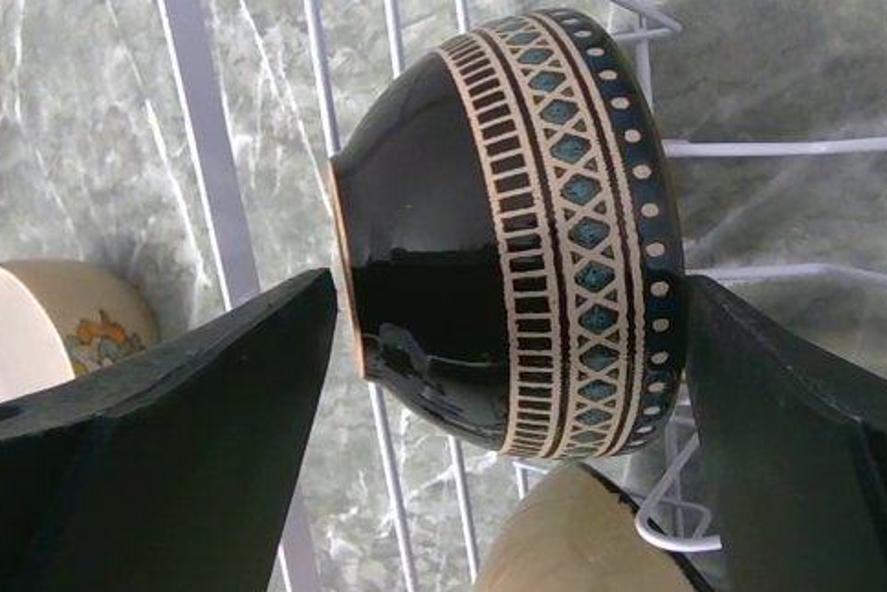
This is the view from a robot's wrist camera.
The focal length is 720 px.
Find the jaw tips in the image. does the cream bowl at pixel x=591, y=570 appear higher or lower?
lower

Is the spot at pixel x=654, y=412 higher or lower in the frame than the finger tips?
lower

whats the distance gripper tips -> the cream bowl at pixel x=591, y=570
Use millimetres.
~77 mm

